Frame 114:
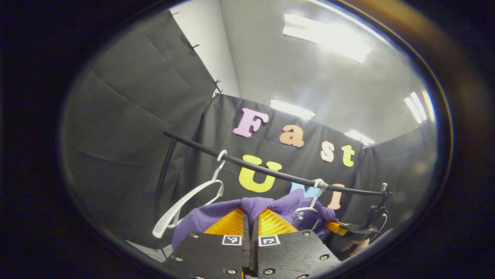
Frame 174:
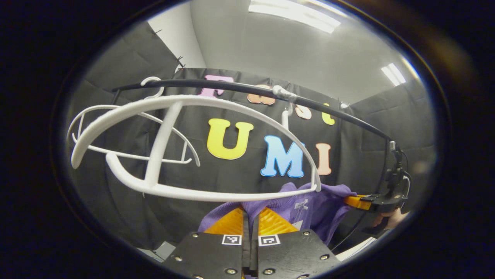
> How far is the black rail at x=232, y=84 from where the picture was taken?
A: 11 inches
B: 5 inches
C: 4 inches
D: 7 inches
D
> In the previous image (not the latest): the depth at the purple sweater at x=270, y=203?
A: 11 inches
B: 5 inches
B
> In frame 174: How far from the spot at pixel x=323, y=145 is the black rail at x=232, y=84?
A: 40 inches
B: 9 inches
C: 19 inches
A
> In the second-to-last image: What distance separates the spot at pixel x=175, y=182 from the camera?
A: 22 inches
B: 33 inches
B
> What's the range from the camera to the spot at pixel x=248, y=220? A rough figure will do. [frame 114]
4 inches
